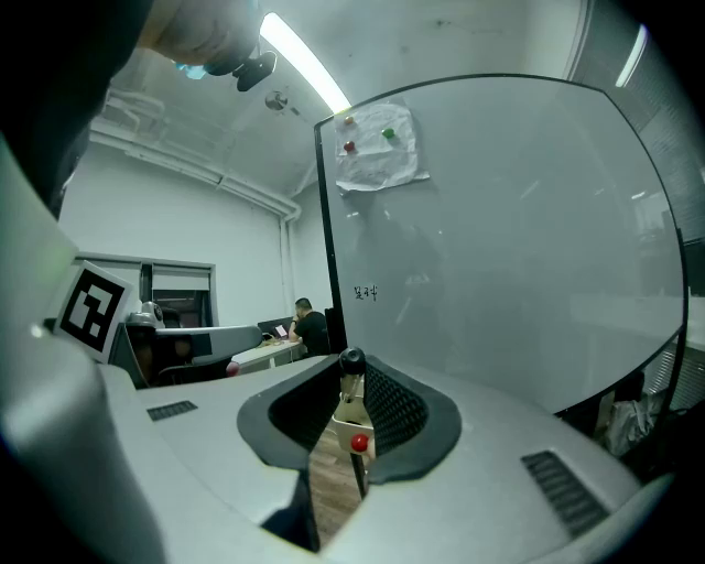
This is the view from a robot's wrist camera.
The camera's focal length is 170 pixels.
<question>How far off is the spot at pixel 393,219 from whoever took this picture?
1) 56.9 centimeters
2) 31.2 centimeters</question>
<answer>2</answer>
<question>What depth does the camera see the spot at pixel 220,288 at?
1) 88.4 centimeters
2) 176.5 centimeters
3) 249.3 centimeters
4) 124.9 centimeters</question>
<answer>2</answer>
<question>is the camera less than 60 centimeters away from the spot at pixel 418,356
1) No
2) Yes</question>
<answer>2</answer>
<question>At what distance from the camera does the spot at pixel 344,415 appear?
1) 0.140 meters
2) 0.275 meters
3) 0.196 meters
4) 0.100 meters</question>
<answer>2</answer>
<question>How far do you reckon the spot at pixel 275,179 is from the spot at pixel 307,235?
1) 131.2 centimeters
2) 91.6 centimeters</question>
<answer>1</answer>
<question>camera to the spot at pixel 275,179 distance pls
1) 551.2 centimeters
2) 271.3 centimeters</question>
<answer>2</answer>
